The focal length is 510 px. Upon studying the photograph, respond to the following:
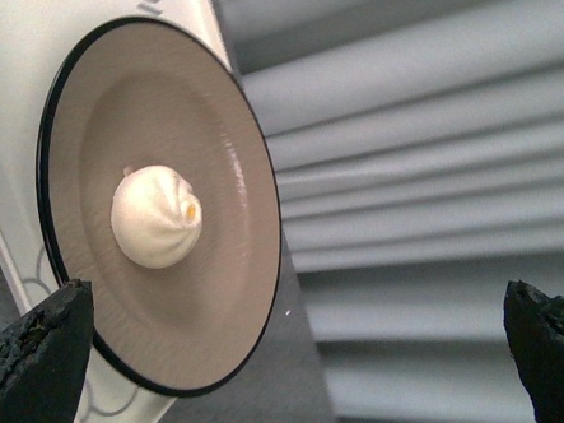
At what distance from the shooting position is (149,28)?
0.948 ft

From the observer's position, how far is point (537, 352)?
0.093 metres

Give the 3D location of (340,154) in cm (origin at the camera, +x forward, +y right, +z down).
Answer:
(46.7, 5.3, -5.2)

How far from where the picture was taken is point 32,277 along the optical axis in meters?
0.245

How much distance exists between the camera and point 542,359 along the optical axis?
0.092 meters

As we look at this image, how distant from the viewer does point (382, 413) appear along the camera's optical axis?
1.850 ft

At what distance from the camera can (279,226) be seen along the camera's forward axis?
1.288 ft

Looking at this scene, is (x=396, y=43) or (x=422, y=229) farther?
(x=422, y=229)

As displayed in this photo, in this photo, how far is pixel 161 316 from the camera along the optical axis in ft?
0.927

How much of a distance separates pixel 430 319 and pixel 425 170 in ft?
0.495

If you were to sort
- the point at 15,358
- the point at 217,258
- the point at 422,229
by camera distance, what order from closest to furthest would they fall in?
1. the point at 15,358
2. the point at 217,258
3. the point at 422,229

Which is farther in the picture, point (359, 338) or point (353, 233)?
point (359, 338)

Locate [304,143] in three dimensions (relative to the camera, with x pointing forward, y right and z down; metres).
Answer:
(0.479, 0.021, -0.065)

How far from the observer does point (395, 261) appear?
0.497 meters

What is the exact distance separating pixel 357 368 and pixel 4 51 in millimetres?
471

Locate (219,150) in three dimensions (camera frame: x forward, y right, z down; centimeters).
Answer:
(36.6, -4.6, -4.4)

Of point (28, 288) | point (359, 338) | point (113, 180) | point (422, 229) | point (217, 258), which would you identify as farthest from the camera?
point (359, 338)

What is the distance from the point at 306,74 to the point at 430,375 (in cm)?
32.6

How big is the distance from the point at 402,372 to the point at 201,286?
30.3cm

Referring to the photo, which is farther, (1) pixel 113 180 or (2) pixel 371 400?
(2) pixel 371 400

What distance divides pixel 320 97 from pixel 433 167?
0.115 metres

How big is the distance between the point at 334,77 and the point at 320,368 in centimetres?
32.0

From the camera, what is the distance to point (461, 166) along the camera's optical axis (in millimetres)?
420
